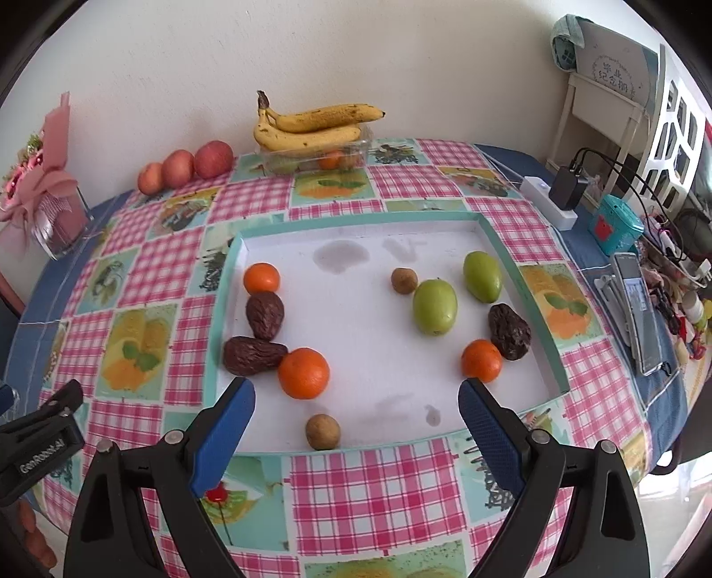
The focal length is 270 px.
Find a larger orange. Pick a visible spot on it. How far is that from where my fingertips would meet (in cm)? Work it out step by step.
Where the fingertips would meet: at (357, 380), depth ≈ 12.9 cm
Larger orange: at (304, 372), depth ≈ 18.5 cm
Ahead = object depth − fingertip depth = 18.5 − 12.9 = 5.6 cm
Right of the fingertips ≈ -3.7 cm
Down from the fingertips ≈ 1.0 cm
Distance = √(ahead² + right² + down²) = √(5.6² + (-3.7)² + 1.0²) = 6.8 cm
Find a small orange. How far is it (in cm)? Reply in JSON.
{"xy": [261, 278], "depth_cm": 24.1}
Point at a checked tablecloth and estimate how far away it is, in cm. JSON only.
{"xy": [356, 489], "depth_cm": 16.5}
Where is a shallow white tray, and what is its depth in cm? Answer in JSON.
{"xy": [356, 229], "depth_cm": 30.3}
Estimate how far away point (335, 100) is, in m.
0.423
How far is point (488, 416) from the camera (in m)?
0.080
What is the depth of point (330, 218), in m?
0.291
